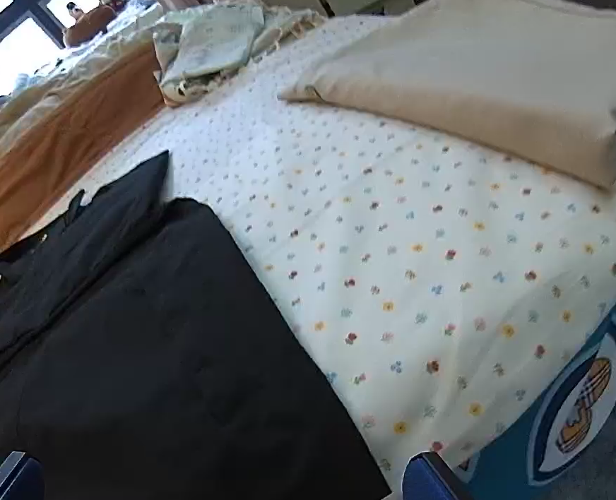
Input: please estimate depth for the spot at column 492, row 379
In centimeters, please. Digits only.
Output: 23.2
Input: Give me the range from the camera to the spot at column 29, row 128. In centimeters, please. Digits only.
Output: 90.7
Input: The spot at column 456, row 293 and the spot at column 492, row 379: distance (centimeters)? Digits only.
Output: 5.6
Input: In this picture, how far from the camera is the spot at column 352, row 397 (centimeters)? Digits only.
Output: 23.6
Input: Is the spot at column 8, row 445 further away from the camera than the spot at column 258, row 421?
Output: yes
Input: Estimate the camera's range to the spot at column 456, row 293. In centimeters, please. Digits only.
Output: 25.8
Input: What is the depth value of the spot at column 95, row 450 (centimeters)? Digits only.
Output: 26.0
